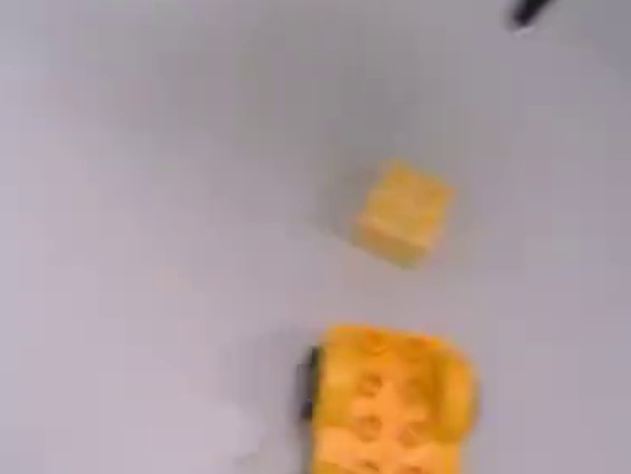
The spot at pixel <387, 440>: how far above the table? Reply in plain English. It's 0.021 m up.
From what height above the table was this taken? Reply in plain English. It's 0.238 m up.
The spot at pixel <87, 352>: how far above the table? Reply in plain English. It's 0.000 m up.
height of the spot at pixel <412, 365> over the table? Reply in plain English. It's 0.022 m up.
